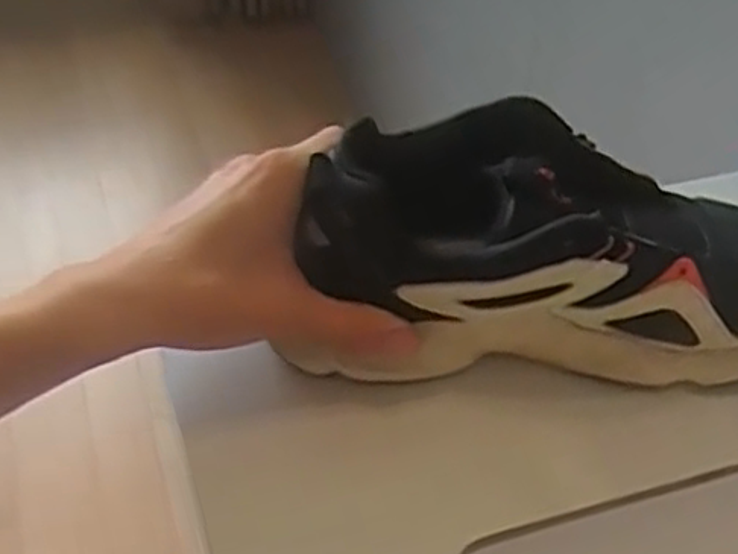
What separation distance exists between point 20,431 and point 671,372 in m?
0.96

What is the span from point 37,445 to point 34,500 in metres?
0.07

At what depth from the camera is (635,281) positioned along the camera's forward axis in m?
0.42

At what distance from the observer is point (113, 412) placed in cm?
119.0

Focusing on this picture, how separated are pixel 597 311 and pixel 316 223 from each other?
13.2 cm

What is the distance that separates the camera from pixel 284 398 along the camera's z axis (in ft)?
1.45

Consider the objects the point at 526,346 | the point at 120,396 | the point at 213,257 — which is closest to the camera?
the point at 213,257

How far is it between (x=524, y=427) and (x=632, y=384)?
0.06 meters

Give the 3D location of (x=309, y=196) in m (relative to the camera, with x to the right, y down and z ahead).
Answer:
(-0.026, -0.035, 0.416)

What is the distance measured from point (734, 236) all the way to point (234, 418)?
0.838 feet

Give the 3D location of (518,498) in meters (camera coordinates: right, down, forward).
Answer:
(0.066, 0.098, 0.425)

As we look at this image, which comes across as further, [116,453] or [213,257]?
[116,453]

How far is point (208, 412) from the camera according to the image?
1.390ft

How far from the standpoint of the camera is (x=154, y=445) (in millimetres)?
1204

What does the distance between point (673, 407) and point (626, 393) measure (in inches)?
0.92

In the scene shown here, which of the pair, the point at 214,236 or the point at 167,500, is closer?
the point at 214,236

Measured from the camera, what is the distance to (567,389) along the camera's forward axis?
0.46m

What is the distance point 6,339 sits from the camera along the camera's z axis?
39.0cm

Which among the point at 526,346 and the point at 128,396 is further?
the point at 128,396

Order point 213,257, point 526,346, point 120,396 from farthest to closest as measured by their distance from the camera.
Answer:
point 120,396 > point 526,346 > point 213,257

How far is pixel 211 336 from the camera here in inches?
16.16

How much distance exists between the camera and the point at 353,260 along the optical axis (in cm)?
41.4

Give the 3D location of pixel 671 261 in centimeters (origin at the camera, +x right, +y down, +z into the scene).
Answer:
(13.4, -0.7, 42.3)
